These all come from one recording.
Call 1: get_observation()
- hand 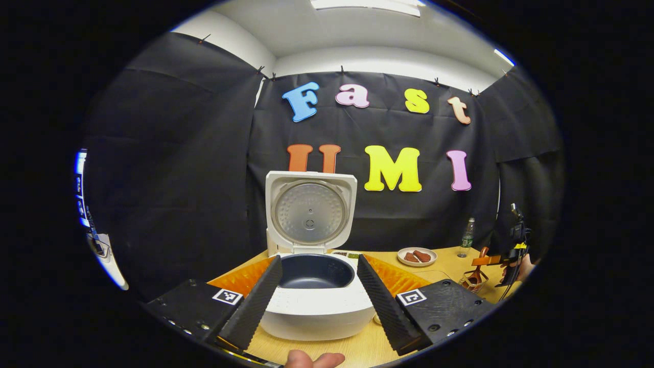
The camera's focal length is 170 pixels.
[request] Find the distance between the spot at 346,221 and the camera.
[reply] 16.1 in
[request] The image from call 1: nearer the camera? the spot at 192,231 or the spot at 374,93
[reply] the spot at 192,231
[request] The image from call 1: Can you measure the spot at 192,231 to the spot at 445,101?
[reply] 70.0 in
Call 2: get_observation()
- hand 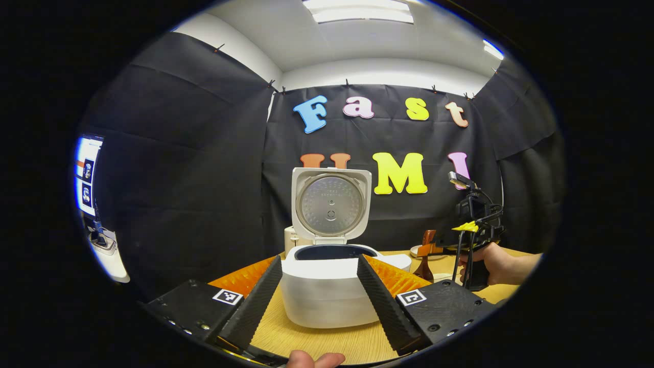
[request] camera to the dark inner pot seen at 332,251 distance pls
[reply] 16.9 in
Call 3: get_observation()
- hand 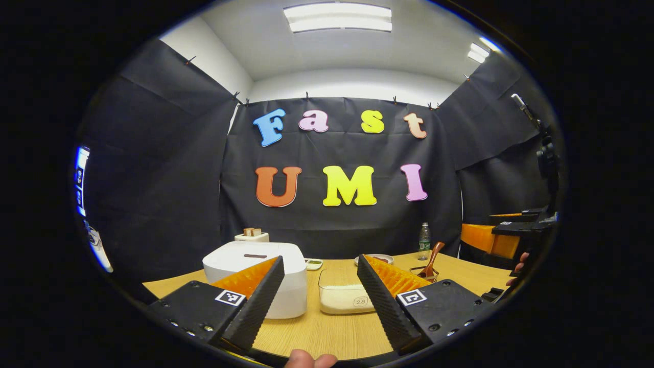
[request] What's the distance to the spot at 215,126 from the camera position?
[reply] 34.7 in
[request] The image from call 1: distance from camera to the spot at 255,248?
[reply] 36.2 in
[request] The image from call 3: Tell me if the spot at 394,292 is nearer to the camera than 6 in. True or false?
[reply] true
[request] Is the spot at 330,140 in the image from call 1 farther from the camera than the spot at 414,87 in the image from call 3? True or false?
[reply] false
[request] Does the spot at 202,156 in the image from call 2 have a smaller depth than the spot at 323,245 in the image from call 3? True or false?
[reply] true
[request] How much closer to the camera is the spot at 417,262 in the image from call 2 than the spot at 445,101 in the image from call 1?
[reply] 10.1 in
